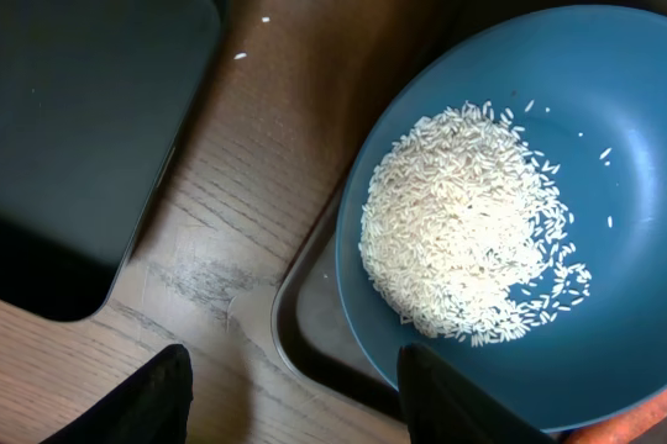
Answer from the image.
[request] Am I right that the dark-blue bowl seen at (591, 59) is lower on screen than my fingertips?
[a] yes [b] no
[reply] b
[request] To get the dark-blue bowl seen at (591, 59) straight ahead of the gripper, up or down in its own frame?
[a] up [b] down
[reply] a
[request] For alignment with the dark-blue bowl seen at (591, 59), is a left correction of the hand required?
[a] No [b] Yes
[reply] a
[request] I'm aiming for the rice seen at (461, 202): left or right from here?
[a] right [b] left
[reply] a
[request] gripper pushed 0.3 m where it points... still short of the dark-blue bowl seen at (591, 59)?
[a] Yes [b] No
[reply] b
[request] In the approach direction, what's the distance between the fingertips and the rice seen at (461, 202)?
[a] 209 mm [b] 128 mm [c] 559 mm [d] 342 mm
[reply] b
